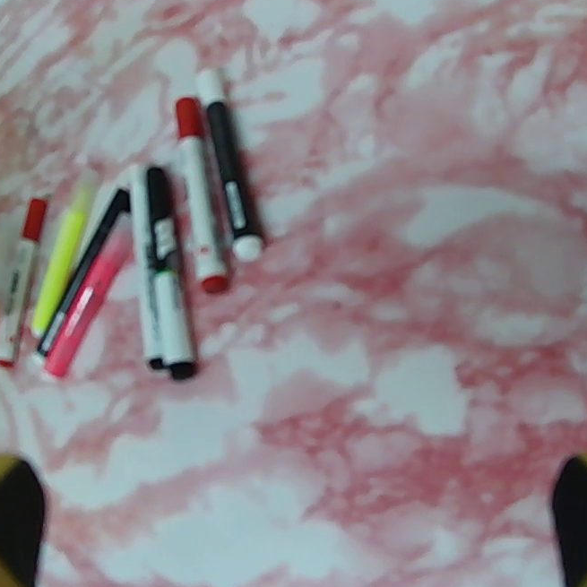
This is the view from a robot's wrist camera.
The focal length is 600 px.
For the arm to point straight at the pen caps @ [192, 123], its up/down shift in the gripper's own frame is 4cm down.
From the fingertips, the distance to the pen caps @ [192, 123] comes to 33cm.
